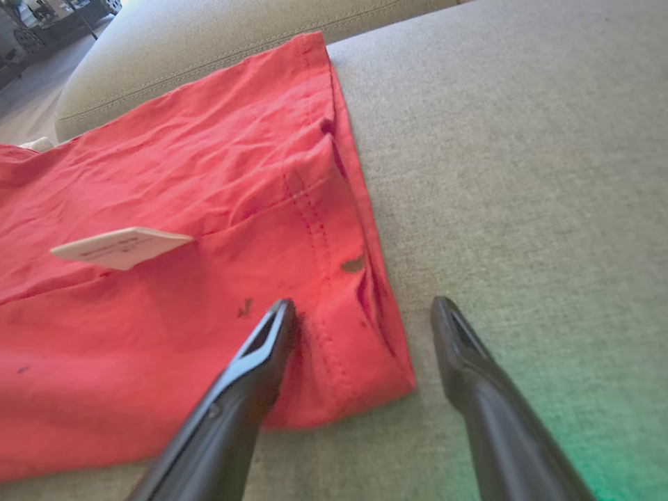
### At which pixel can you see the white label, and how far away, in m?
column 120, row 247, 0.13 metres

